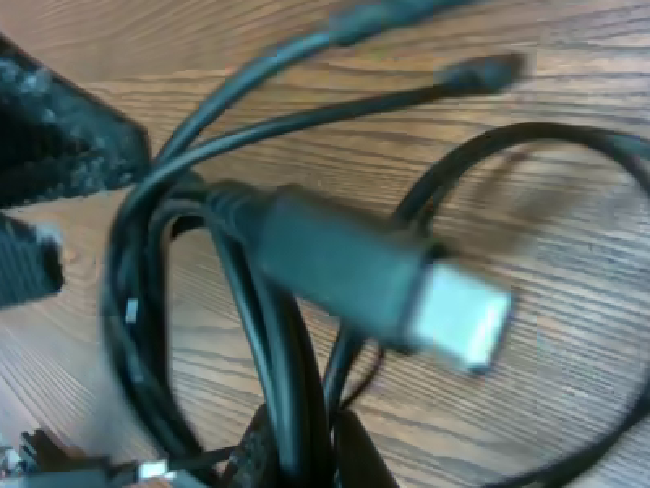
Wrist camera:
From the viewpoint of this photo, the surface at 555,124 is 20.8 cm away.
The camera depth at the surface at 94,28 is 48.3 cm.
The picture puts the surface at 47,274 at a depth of 10.4 cm.
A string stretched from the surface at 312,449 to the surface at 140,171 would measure 9.2 cm.
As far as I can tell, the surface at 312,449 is 7.4 cm from the camera.
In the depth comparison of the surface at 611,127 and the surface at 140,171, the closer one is the surface at 140,171.
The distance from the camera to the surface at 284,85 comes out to 31.3 cm.
